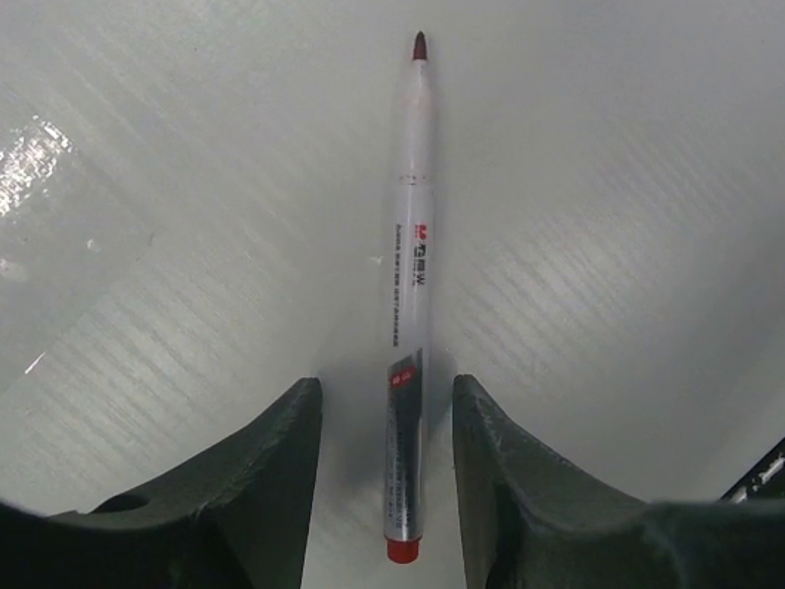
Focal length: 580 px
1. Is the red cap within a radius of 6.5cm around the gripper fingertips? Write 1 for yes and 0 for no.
1
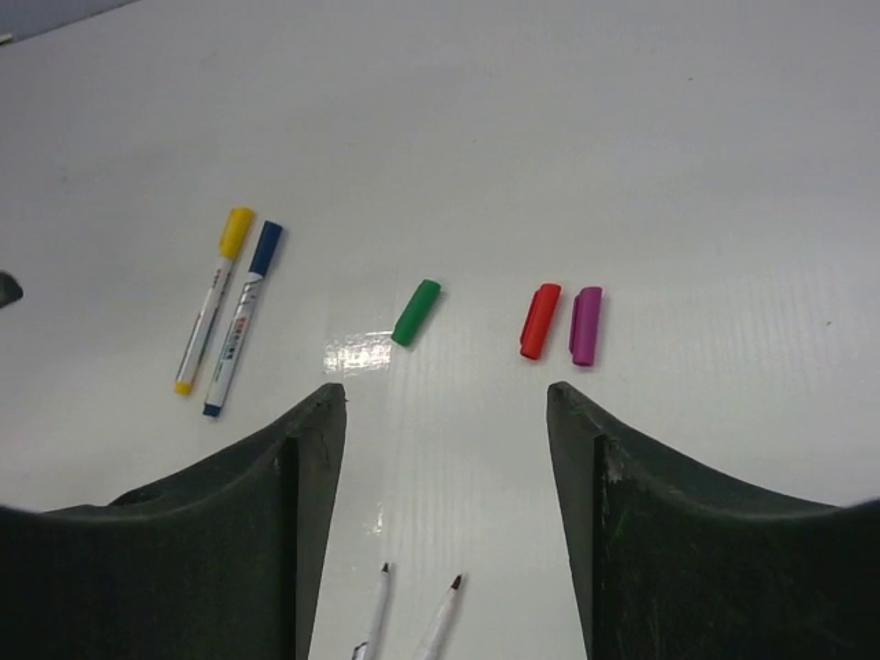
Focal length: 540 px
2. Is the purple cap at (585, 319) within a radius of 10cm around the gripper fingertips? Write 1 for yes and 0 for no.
0
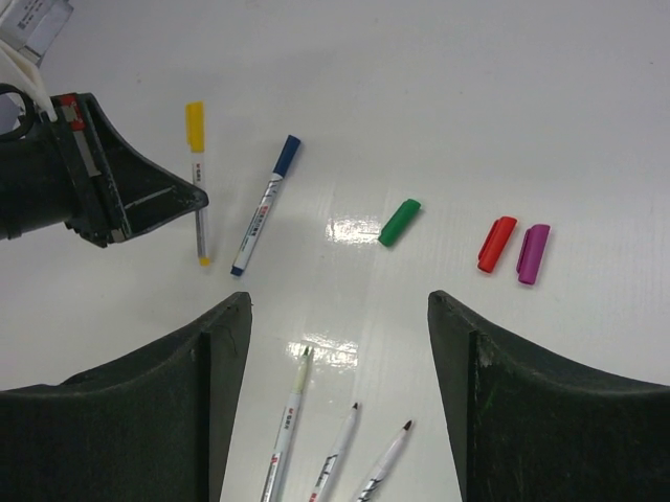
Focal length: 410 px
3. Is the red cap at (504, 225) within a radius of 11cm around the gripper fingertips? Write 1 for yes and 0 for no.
0
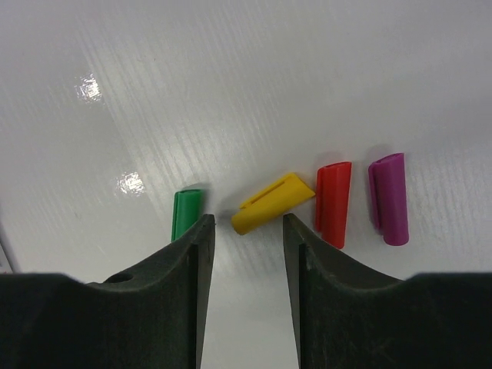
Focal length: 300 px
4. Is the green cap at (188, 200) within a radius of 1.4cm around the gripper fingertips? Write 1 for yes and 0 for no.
0
